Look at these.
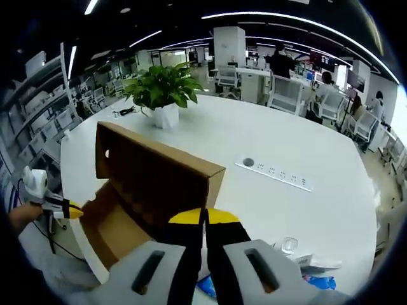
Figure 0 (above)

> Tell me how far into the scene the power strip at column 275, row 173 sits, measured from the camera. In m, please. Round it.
0.4
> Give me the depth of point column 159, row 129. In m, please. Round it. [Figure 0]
0.7
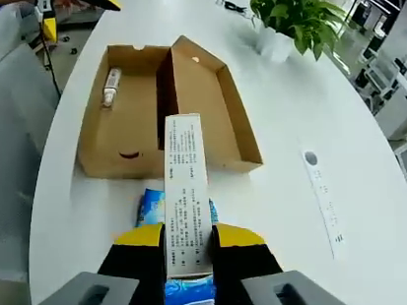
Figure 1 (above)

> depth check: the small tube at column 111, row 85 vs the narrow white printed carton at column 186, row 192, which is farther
small tube
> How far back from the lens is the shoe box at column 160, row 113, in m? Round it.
0.4
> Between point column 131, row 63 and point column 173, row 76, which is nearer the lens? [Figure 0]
point column 173, row 76
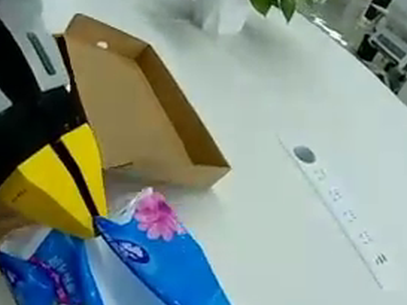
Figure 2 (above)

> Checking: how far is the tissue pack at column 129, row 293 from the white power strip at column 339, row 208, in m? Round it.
0.4
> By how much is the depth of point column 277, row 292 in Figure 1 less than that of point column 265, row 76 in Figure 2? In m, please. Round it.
0.6
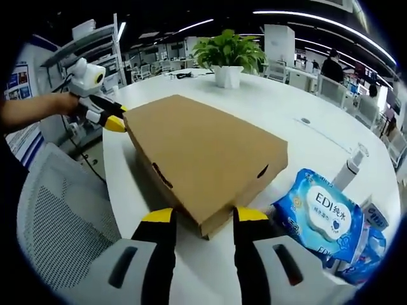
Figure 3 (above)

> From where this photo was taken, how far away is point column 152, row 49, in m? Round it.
4.9
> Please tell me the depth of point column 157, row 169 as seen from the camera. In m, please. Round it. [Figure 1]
0.3
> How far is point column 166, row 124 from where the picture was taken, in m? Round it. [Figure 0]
0.7
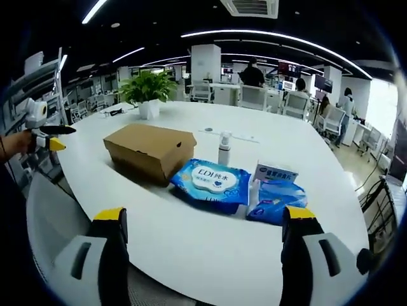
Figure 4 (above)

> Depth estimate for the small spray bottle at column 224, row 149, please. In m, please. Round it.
0.3
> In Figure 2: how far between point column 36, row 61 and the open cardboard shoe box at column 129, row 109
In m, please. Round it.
0.3
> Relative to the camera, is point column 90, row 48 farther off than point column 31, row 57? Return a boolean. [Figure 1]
True
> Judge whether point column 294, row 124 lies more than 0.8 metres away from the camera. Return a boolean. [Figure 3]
False
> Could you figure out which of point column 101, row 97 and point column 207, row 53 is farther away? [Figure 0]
point column 207, row 53
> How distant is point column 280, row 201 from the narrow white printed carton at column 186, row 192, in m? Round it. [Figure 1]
0.3
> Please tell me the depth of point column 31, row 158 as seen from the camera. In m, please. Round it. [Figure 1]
0.3
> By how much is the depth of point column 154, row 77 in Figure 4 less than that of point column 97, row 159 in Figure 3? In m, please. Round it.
0.8
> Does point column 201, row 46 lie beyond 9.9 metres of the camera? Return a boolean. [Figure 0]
False
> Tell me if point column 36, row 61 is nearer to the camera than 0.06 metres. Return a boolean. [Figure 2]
False
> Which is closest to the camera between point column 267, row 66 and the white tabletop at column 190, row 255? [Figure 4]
white tabletop at column 190, row 255
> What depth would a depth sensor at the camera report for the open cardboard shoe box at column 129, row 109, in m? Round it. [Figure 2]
0.4
